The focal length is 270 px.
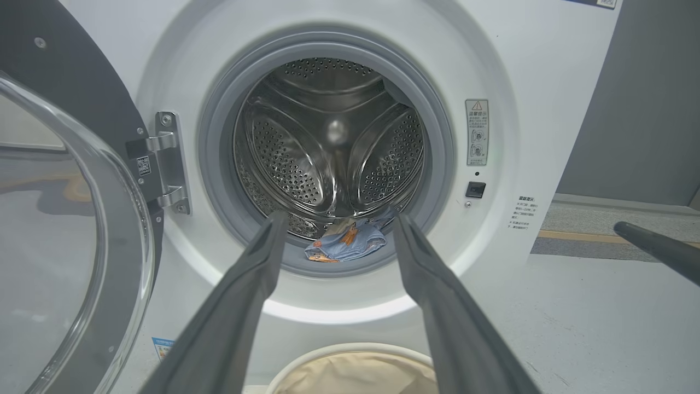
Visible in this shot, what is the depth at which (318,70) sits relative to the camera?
0.691 metres

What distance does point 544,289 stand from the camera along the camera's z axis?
3.369 feet

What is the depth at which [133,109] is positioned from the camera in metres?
0.304

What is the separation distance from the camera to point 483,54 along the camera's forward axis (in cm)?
30.4

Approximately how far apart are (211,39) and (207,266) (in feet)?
1.121

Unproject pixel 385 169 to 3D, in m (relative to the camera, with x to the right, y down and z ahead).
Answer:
(0.103, -0.117, 0.765)

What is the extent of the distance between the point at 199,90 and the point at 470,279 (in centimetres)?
48.0

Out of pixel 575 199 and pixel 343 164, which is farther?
pixel 575 199

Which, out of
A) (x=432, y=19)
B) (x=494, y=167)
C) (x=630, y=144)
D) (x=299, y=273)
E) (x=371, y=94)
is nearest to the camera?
(x=432, y=19)

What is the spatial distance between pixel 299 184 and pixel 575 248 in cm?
131.0

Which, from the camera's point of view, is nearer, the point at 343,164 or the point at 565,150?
the point at 565,150

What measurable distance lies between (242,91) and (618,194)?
207.5 centimetres

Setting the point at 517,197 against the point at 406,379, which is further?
the point at 406,379

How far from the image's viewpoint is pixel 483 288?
433mm

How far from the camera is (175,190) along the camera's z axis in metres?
0.390

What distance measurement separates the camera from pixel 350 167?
0.780 meters

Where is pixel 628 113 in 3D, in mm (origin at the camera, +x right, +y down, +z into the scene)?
(1452, -511, 1302)

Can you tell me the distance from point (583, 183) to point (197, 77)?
1.934m

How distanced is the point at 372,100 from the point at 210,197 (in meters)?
0.492

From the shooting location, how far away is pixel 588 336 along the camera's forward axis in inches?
32.41

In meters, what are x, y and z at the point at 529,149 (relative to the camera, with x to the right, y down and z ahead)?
(0.233, -0.079, 0.338)

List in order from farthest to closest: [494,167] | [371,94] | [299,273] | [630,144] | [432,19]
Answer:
[630,144] > [371,94] > [299,273] > [494,167] > [432,19]

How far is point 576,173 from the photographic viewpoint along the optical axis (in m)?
1.475
